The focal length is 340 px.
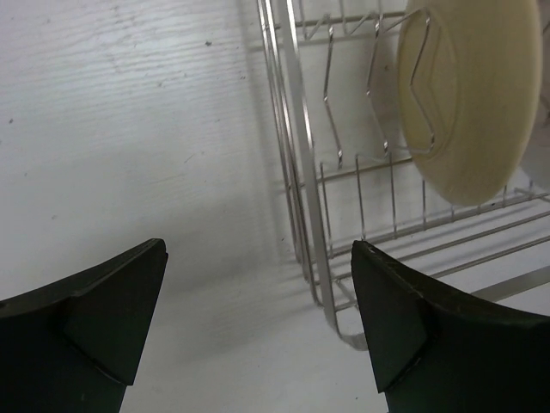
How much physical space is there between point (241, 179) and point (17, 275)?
0.558ft

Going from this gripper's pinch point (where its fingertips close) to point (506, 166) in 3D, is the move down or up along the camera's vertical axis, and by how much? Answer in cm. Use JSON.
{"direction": "up", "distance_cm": 3.7}

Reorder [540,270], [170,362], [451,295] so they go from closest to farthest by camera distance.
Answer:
[451,295] → [170,362] → [540,270]

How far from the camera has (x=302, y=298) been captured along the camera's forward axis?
0.297 meters

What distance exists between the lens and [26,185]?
0.221 m

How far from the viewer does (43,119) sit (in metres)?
0.217

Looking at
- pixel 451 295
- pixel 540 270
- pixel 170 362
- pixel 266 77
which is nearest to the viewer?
pixel 451 295

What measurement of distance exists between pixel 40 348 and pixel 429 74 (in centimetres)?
21.3

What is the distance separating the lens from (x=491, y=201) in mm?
338

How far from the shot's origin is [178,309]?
267mm

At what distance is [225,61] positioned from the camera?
24.2cm

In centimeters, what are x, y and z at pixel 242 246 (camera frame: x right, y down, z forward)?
(-2.1, 3.0, 27.2)

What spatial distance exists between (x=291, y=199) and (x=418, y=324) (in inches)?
7.79

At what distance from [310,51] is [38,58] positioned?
18.5cm

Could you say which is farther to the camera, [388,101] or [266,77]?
[388,101]

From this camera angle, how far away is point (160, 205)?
0.813 ft

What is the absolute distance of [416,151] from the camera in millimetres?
219

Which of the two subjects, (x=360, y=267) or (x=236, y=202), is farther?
(x=236, y=202)

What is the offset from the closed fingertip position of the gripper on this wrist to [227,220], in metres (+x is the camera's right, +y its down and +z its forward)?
(-0.027, -0.008, 0.115)

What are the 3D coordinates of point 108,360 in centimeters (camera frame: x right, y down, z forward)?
(-4.8, 4.5, 10.0)

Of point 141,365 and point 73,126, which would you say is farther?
point 141,365

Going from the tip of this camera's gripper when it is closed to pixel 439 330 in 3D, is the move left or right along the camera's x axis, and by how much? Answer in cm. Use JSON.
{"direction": "right", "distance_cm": 4.2}

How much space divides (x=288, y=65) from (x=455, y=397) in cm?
23.9

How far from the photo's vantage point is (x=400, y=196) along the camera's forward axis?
30.5 cm

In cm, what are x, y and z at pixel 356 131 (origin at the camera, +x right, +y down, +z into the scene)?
(7.3, -6.5, 28.0)

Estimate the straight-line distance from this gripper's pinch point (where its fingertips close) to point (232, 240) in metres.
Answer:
0.122

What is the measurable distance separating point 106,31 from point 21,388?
221 mm
